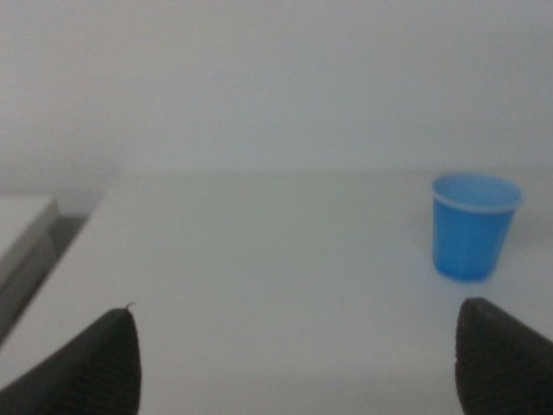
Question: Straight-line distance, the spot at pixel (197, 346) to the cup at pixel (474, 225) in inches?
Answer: 9.1in

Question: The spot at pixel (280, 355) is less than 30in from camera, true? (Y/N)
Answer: Y

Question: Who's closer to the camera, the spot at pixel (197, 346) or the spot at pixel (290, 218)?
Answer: the spot at pixel (197, 346)

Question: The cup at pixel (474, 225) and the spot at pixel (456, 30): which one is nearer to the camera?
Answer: the cup at pixel (474, 225)

